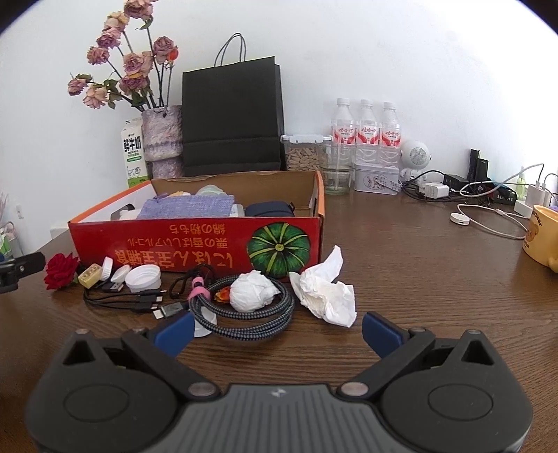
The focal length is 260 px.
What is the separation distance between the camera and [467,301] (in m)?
0.214

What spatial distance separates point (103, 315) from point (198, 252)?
0.123 metres

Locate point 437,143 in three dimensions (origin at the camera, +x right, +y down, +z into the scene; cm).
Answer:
(45.7, -31.3, 60.3)

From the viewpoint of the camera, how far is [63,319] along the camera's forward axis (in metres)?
0.203

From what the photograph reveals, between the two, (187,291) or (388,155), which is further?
(388,155)

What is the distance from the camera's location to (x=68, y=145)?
2.483ft

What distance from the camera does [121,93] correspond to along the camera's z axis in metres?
0.563

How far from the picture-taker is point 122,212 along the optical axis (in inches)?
14.18

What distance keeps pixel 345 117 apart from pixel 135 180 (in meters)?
0.628

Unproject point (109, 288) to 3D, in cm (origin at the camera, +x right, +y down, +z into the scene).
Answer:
(-19.4, 4.2, 24.8)

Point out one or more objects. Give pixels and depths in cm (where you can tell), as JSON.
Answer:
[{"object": "small tan block", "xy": [90, 275], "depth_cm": 24.9}, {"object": "yellow mug", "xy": [544, 237]}, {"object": "jar", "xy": [303, 153], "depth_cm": 58.1}, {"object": "red cardboard box", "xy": [195, 244], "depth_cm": 25.1}, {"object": "braided cable coil", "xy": [244, 317]}]

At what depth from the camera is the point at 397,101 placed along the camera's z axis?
573mm

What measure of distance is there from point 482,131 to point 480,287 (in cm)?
64.7

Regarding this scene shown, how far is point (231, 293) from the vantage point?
0.720 feet

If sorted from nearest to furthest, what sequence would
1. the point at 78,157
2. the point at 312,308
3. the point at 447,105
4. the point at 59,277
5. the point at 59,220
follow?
1. the point at 312,308
2. the point at 59,277
3. the point at 447,105
4. the point at 78,157
5. the point at 59,220

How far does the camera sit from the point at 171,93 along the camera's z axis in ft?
2.106

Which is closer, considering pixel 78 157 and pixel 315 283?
pixel 315 283

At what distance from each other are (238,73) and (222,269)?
0.515 m
